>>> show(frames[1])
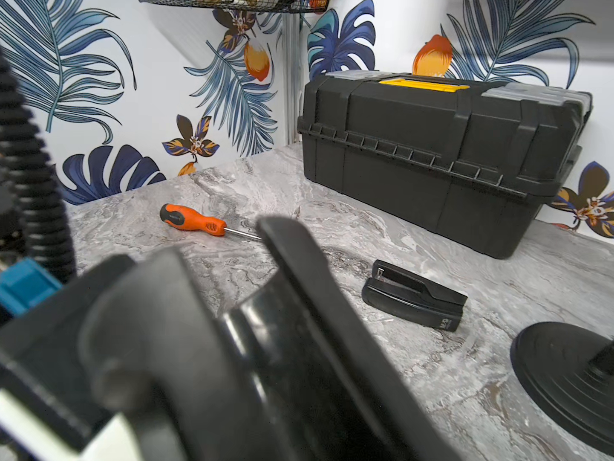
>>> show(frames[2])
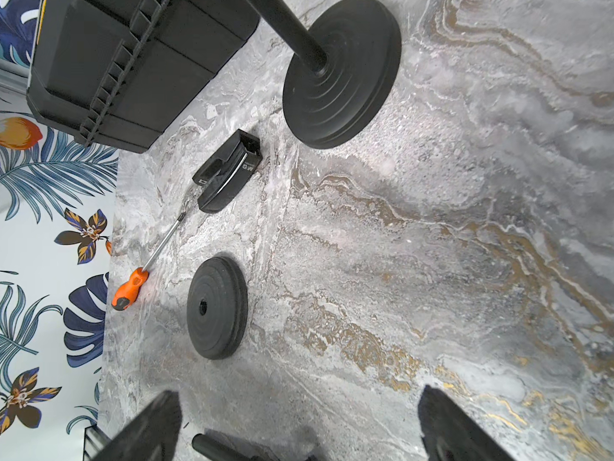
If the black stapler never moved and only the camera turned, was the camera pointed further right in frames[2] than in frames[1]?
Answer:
yes
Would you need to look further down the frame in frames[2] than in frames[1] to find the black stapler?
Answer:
no
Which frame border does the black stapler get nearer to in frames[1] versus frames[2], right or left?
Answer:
right
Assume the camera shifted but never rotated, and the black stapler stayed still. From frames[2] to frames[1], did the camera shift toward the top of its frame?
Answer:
yes
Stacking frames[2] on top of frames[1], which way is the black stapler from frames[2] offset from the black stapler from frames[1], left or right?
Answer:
left
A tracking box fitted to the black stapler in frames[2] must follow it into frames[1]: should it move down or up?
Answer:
down
